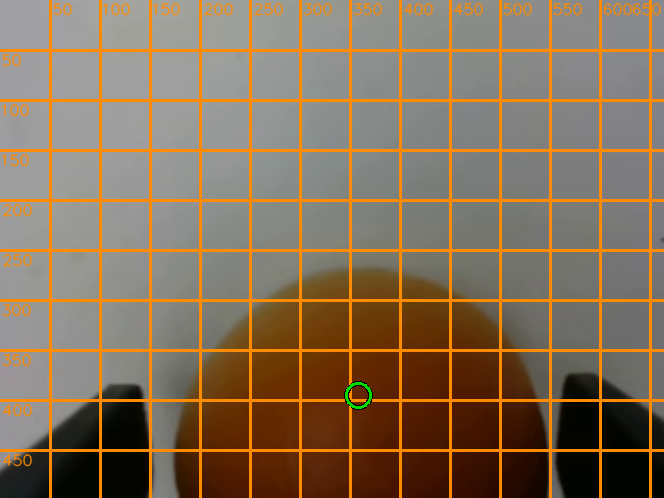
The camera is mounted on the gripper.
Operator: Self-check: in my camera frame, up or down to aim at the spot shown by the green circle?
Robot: Up
